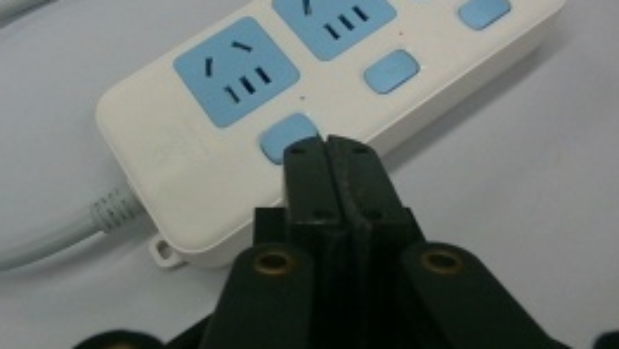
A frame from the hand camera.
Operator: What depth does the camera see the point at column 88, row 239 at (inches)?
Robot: 7.4
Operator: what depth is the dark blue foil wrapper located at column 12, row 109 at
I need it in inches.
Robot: No dark blue foil wrapper in view
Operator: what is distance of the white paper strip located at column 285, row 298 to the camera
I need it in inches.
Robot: White paper strip not visible
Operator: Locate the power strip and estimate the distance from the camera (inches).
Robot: column 339, row 62, 6.9 inches
